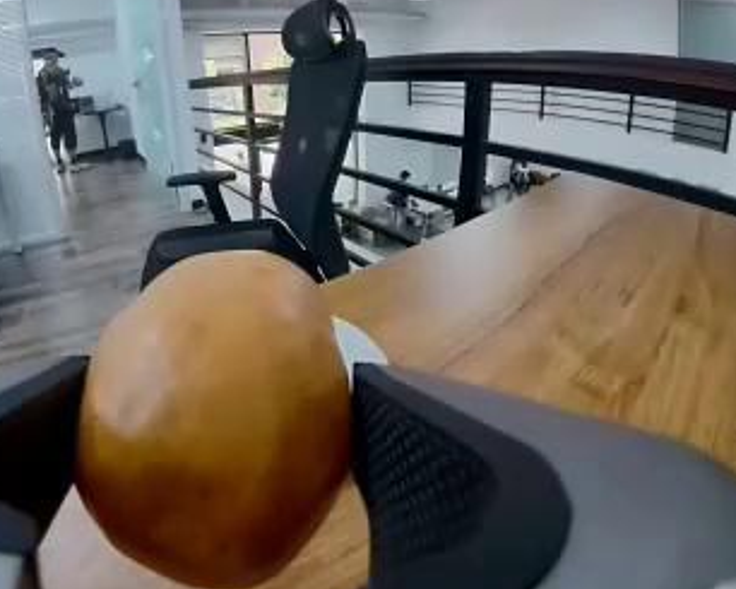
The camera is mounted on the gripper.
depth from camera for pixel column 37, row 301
128.5cm

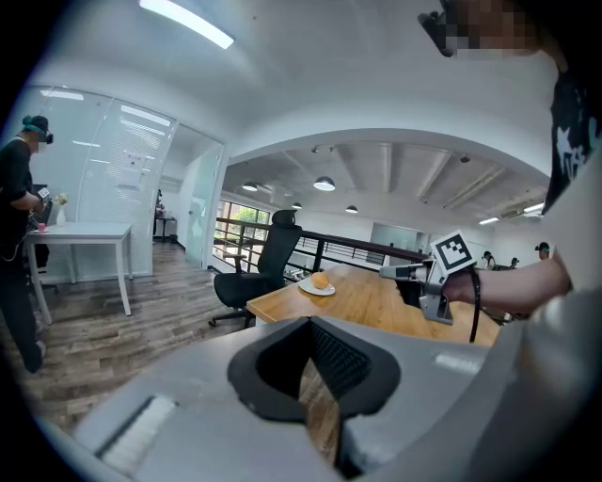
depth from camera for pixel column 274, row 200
556.4cm

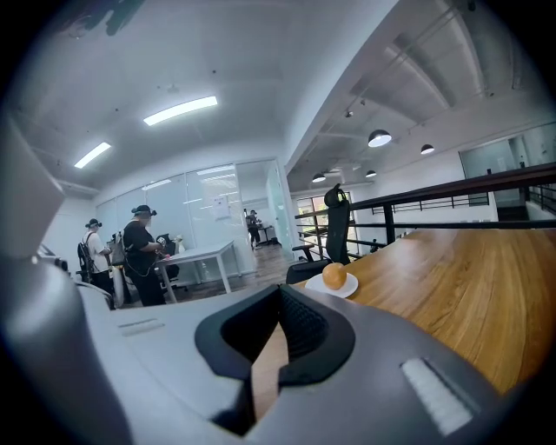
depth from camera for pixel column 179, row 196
233.2cm

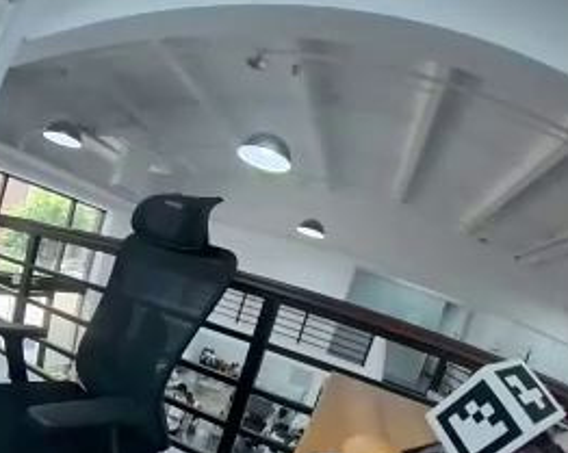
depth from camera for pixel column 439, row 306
699.9cm

